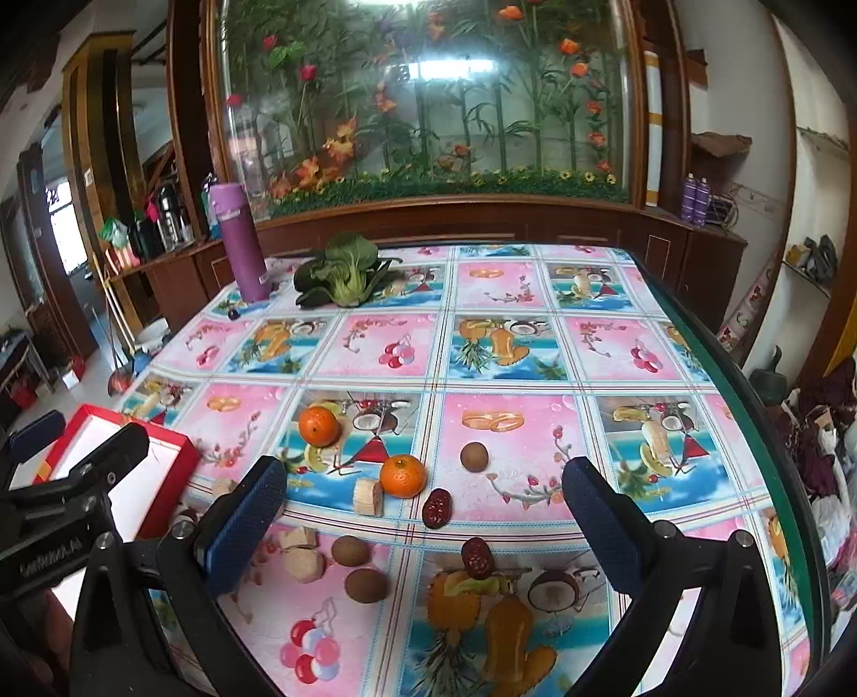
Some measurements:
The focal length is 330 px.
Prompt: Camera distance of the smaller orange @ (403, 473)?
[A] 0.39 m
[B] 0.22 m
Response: B

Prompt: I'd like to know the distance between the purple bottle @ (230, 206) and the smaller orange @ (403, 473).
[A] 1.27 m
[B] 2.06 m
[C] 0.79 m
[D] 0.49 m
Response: D

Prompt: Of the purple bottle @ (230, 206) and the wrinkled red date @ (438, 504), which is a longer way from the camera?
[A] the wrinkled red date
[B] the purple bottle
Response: B

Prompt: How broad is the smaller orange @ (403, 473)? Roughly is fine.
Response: 0.03 m

